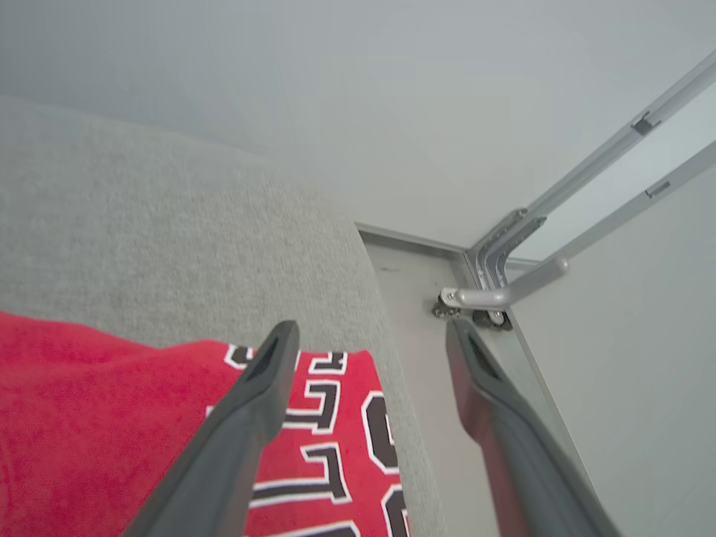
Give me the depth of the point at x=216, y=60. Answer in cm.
Roughly 48.6 centimeters
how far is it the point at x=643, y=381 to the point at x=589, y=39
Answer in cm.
Roughly 56.7 centimeters
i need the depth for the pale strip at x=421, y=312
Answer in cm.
Roughly 83.5 centimeters
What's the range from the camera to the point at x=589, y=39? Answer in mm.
Roughly 553 millimeters
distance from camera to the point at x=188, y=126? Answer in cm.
Roughly 54.8 centimeters
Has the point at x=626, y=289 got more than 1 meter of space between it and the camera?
No
